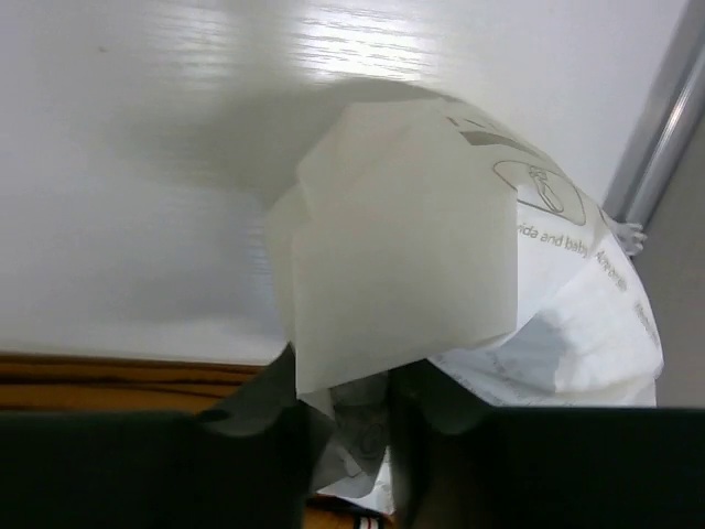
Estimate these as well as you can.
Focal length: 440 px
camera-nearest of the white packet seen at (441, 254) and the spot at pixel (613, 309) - The white packet seen at (441, 254)
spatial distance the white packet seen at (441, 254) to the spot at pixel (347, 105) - 98 mm
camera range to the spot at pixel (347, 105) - 167 mm
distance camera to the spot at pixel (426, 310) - 91 mm
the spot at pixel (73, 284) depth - 179 mm
